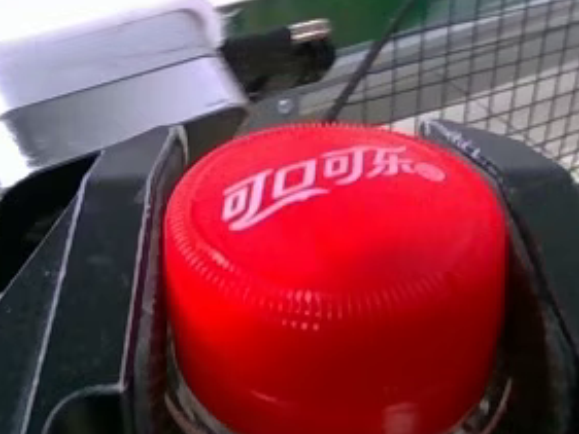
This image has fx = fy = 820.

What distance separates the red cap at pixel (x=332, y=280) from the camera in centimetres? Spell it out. six centimetres
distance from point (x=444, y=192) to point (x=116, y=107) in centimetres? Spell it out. six centimetres
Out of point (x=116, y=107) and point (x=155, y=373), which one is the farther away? point (x=116, y=107)
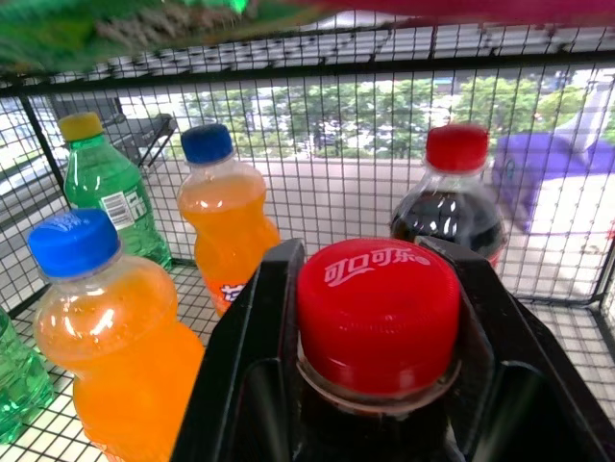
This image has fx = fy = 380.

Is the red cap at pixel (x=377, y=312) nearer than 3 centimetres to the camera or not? no
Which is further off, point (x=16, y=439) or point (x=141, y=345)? point (x=16, y=439)
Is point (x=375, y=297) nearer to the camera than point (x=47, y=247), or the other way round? point (x=375, y=297)
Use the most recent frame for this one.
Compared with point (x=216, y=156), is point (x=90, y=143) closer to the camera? no
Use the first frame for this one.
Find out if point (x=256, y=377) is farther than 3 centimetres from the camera yes
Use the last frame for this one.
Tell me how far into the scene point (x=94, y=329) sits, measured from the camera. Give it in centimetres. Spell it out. fifteen centimetres
